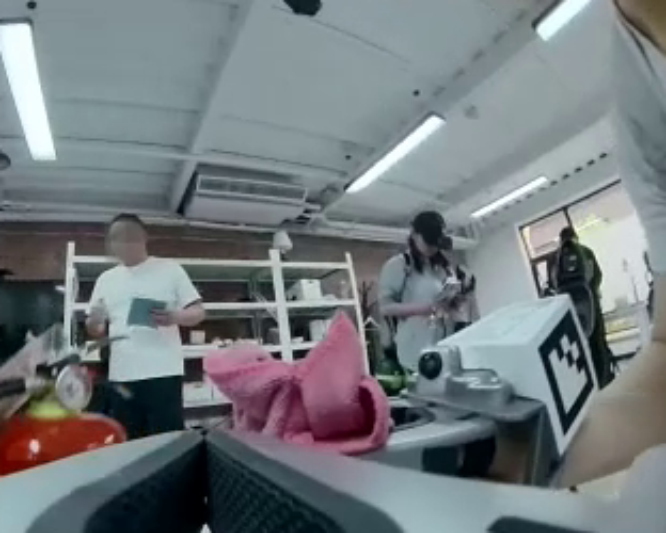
Between the point at <381, 3> and the point at <462, 184>, which is nearer the lens? point at <381, 3>
Which one is more distant from the lens: the point at <289, 301> or the point at <306, 250>? point at <306, 250>
Length of the straight line joining the point at <212, 39> and the point at <289, 301>? Measure in m. Digits only. 2.58
Determine the distance from the point at <220, 224> to the point at <381, 3>. Measure in m. Digits only. 2.77
